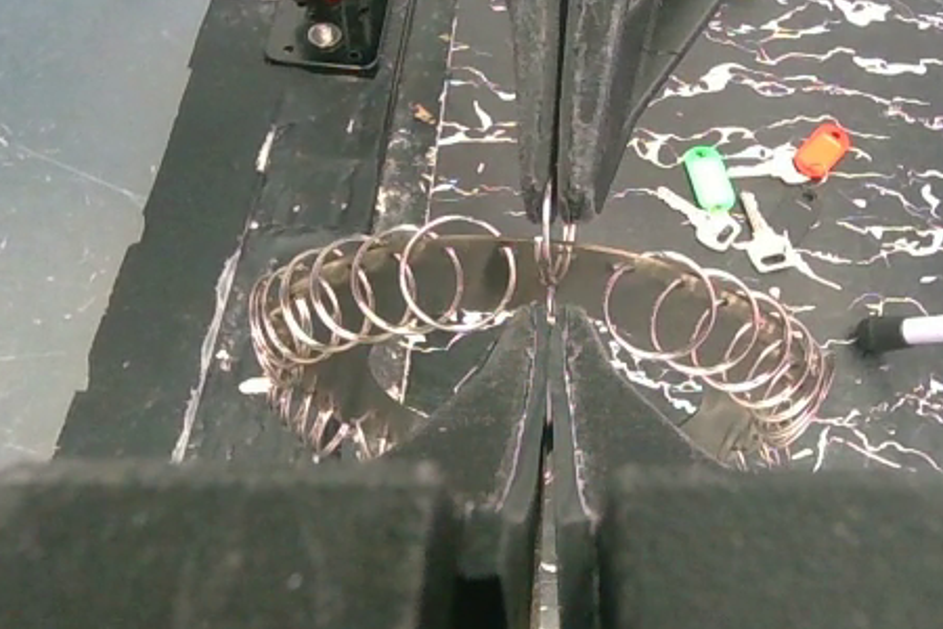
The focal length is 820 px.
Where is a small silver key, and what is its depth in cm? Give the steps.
Pixel: (772, 250)
Opposite edges: (742, 194), (780, 269)
Size in the image = √((780 - 742)² + (269 - 194)²) = 84 px
Physical size ≈ 5.0 cm
Depth = focal length · physical size / size in the image = 820 · 5.0 / 84 = 48.8 cm
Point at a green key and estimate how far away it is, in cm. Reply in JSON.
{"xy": [707, 166], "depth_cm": 49.6}
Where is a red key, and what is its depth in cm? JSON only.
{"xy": [826, 145], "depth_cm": 51.7}
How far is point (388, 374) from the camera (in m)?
0.410
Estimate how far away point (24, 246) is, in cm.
42.0
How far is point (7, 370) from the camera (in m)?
0.385
